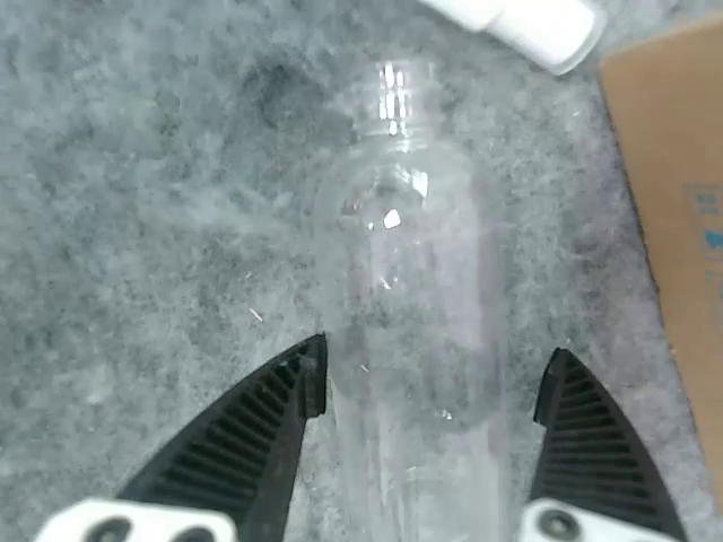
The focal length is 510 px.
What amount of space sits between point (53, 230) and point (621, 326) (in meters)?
0.162

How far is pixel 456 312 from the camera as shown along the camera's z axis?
140mm

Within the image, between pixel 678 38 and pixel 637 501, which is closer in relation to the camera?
pixel 637 501

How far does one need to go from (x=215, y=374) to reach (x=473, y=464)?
77 millimetres

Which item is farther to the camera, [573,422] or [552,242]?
[552,242]

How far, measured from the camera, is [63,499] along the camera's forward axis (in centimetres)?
13.6

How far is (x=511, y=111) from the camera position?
0.147m

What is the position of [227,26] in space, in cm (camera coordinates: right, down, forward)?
(-3.7, -6.3, 13.1)

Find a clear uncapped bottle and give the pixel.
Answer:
(395,226)

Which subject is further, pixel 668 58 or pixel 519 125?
pixel 519 125

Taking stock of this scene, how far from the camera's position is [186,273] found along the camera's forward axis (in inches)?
5.27

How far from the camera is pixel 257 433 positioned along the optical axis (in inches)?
3.84

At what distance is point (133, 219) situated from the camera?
0.130 m

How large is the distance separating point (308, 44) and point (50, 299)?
0.093 m

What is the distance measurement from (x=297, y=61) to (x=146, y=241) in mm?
61

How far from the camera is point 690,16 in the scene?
0.156 meters

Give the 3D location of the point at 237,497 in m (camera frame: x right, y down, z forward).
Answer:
(-0.022, 0.037, 0.083)

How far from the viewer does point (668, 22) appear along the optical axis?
0.509ft
